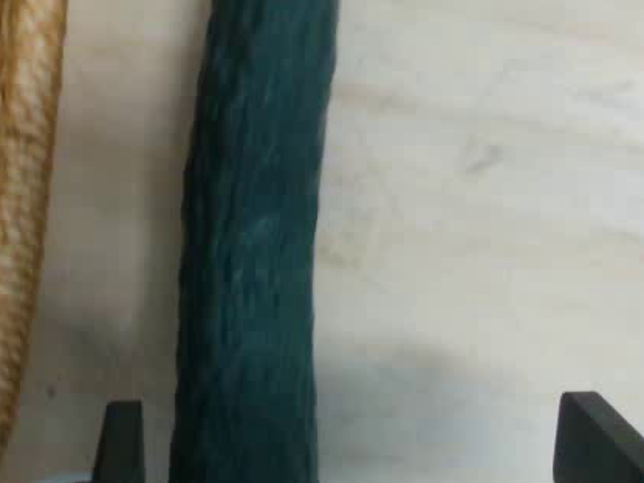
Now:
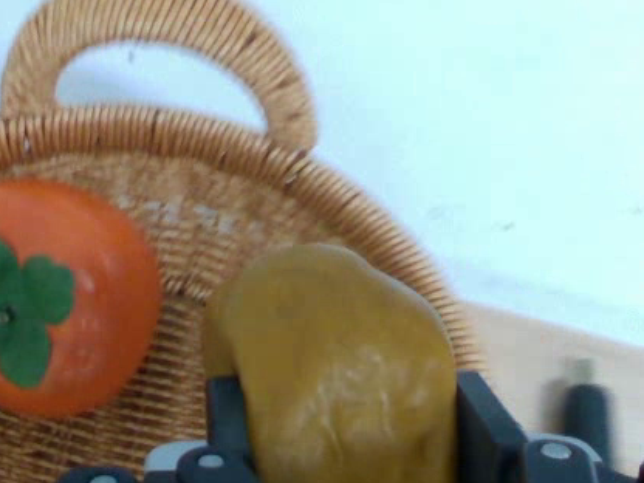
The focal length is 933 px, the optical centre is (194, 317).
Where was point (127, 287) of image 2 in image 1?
out of view
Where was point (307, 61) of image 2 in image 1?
out of view
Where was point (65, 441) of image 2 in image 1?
out of view
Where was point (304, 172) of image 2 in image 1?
out of view
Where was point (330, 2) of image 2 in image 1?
out of view
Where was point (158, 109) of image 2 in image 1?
out of view
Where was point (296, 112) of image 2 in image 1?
out of view
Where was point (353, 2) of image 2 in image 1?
out of view
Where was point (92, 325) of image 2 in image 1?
out of view
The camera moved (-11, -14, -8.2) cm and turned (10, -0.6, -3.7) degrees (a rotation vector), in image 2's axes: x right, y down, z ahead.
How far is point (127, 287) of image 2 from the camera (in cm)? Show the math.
Same point in image 1: out of view, so can't triangulate
Depth by eye ≈ 32.0 cm
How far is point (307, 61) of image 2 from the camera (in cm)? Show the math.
Same point in image 1: out of view, so can't triangulate
Depth by eye ≈ 42.7 cm
